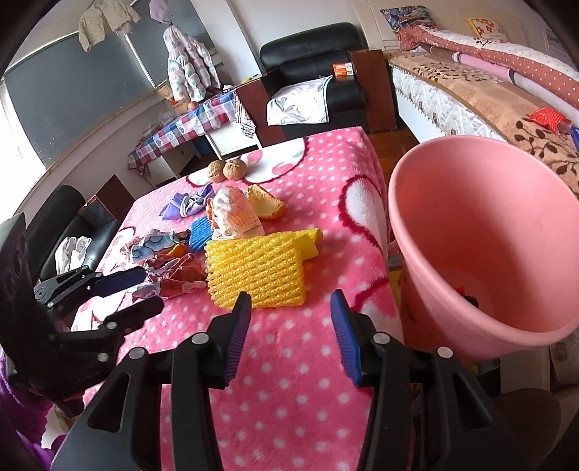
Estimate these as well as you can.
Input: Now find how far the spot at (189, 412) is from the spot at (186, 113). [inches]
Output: From the spot at (186, 113) to the spot at (189, 412) it is 73.2 inches.
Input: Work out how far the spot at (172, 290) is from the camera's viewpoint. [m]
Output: Seen from the camera, the spot at (172, 290) lies at a depth of 0.181 meters.
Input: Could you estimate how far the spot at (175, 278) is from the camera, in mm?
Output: The spot at (175, 278) is at a depth of 190 millimeters.
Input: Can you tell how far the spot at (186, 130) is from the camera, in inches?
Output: Measured from the camera, the spot at (186, 130) is 56.4 inches away.
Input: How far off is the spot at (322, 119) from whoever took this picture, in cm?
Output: The spot at (322, 119) is at a depth of 118.2 centimeters.
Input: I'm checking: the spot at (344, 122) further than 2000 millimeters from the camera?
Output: no
